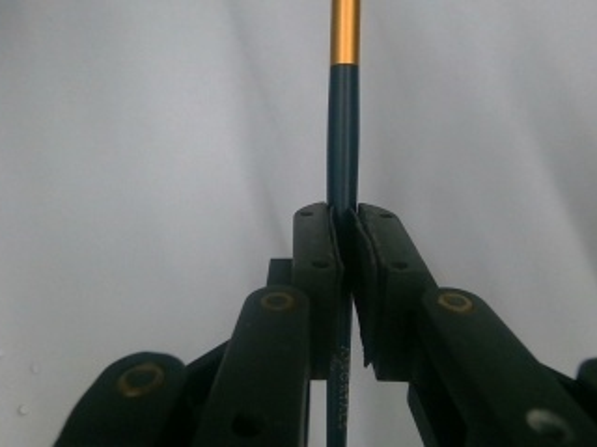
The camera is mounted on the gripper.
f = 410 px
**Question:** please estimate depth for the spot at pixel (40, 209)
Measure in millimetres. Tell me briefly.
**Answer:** The spot at pixel (40, 209) sits 152 mm from the camera.

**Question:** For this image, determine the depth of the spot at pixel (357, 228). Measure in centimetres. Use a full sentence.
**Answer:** The estimated depth of the spot at pixel (357, 228) from the camera is 9.0 cm.

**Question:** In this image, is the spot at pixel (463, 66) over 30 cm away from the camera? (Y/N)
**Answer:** N

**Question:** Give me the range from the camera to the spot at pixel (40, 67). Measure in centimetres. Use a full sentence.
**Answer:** The camera is separated from the spot at pixel (40, 67) by 15.8 cm.

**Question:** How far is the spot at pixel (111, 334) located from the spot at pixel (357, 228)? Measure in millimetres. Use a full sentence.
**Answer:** Measured in 3D, the distance from the spot at pixel (111, 334) to the spot at pixel (357, 228) is 106 mm.

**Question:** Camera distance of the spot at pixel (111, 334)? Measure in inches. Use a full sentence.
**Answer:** In this image, the depth of the spot at pixel (111, 334) is roughly 5.8 in.

